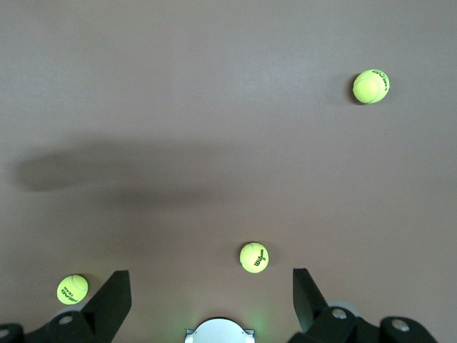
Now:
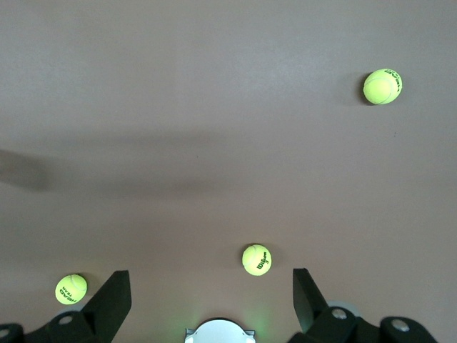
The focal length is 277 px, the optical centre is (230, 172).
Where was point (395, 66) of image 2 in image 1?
[383, 66]
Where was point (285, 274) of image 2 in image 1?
[282, 271]
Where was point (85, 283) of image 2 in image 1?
[86, 283]
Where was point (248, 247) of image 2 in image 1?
[246, 245]
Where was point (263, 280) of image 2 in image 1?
[261, 278]
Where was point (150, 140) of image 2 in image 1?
[149, 142]
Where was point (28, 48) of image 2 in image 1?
[32, 56]
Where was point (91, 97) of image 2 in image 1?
[92, 101]
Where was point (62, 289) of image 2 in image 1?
[63, 289]
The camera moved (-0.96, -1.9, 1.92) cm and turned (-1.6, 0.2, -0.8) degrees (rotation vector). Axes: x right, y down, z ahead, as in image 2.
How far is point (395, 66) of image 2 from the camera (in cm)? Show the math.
Same point in image 1: (383, 66)
Lens distortion: small
Without the rotation = (383, 66) rotated by (1.6, -0.2, 0.8) degrees = (385, 59)
Parallax in x = 385 - 395 = -10 px
Pixels from centre = 385 - 230 = 155 px
Depth = (focal length * move right - pixels from centre * move ahead) / parallax = (277 * (-0.96) - 155 * 1.92) / (-10) = (-265.92 - 297.6) / (-10) = -563.52 / (-10) = 56.4 cm
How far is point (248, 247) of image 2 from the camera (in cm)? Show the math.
Same point in image 1: (246, 245)
Lens distortion: small
Without the rotation = (246, 245) rotated by (1.6, -0.2, 0.8) degrees = (244, 237)
Parallax in y = 237 - 247 = -10 px
Pixels from centre = 237 - 172 = 65 px
Depth = (focal length * move down - pixels from centre * move ahead) / parallax = (277 * (-1.9) - 65 * 1.92) / (-10) = (-526.3 - 124.8) / (-10) = -651.1 / (-10) = 65.1 cm
